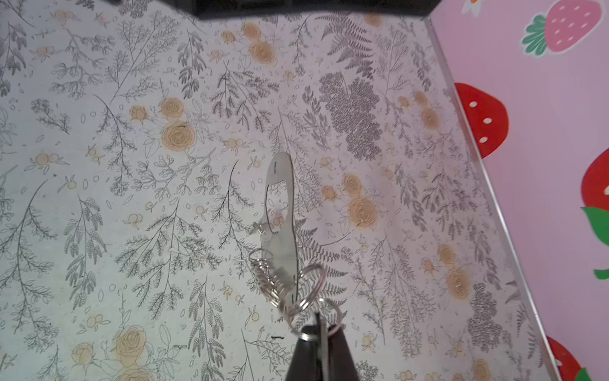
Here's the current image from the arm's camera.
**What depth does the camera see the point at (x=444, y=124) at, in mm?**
481

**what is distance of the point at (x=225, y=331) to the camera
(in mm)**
314

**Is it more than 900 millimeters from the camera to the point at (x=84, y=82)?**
no

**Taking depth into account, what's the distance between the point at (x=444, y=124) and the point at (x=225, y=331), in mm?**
458

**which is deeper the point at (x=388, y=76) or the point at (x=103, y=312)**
point at (x=388, y=76)

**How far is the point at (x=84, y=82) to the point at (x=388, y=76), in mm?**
449

